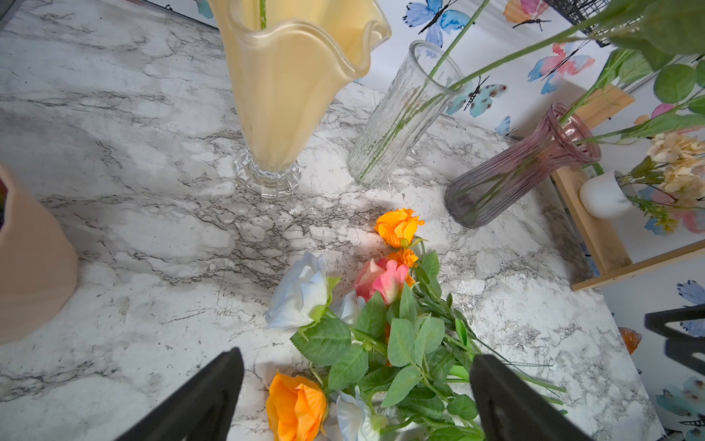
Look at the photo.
Relative to the hand, does the pale blue-white rose at (302, 290) fall on the left or right?
A: left
B: right
Answer:
A
Depth of the pale blue-white rose at (302, 290) from the viewer?
A: 21.2 centimetres
B: 33.9 centimetres
Answer:
A
If you want to line up with the yellow ruffled vase at (292, 61), is it a left or a right move?
A: left
B: right
Answer:
A
